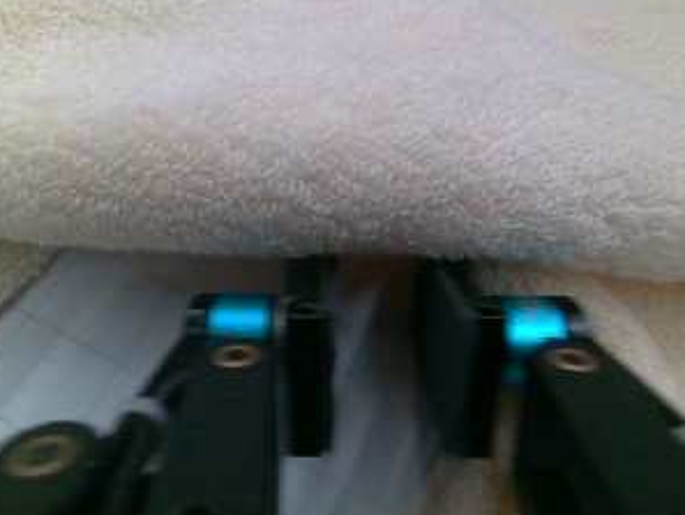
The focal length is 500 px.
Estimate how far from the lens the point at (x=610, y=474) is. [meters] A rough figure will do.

0.05 meters

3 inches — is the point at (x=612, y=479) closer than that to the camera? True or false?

True

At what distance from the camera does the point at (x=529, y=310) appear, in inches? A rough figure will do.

3 inches

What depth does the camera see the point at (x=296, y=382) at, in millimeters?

79 millimeters

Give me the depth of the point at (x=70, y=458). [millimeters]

55 millimeters

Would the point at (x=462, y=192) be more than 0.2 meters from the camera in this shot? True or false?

False

